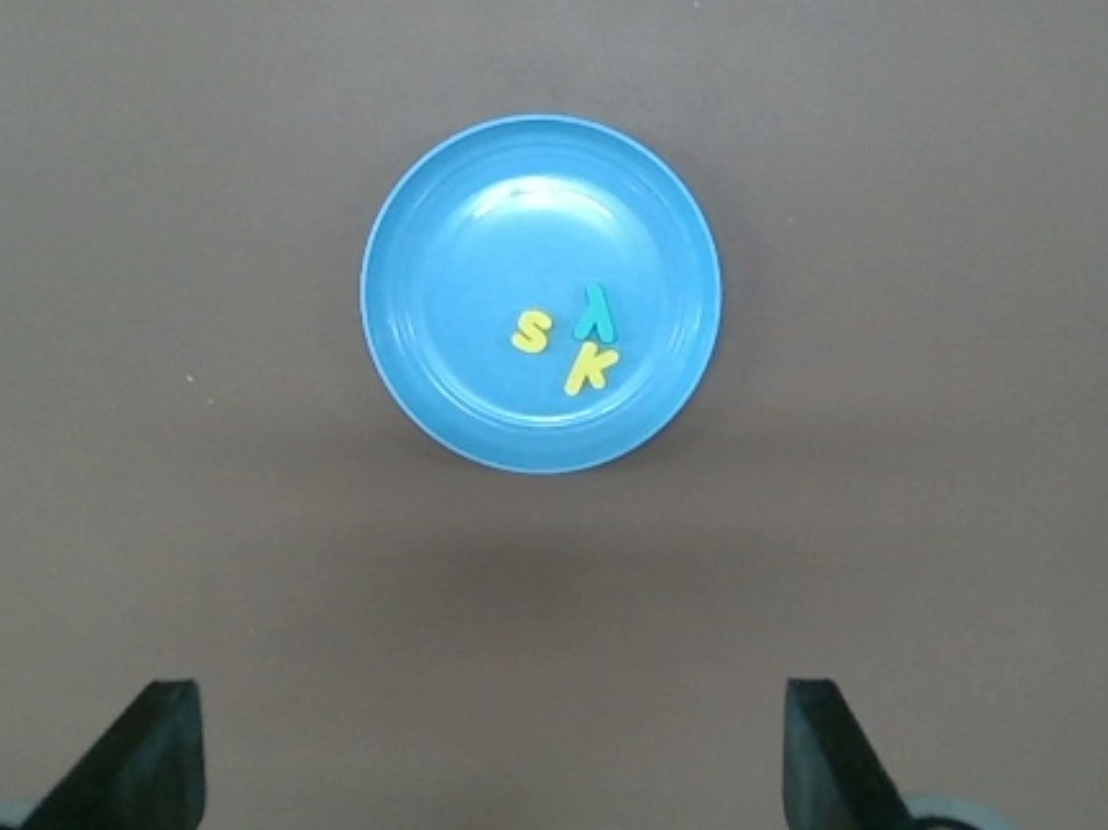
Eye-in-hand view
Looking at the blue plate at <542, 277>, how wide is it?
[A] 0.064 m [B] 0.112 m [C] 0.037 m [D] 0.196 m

[D]

